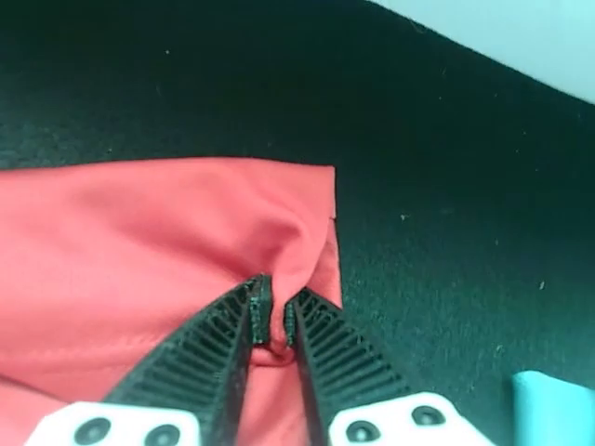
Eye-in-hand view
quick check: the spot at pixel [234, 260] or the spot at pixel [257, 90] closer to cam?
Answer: spot at pixel [234, 260]
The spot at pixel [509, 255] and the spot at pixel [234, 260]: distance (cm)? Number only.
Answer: 10.4
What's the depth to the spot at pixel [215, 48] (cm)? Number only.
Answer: 17.0
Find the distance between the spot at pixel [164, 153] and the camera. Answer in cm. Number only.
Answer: 15.0
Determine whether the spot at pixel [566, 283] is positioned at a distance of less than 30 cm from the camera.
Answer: Yes.
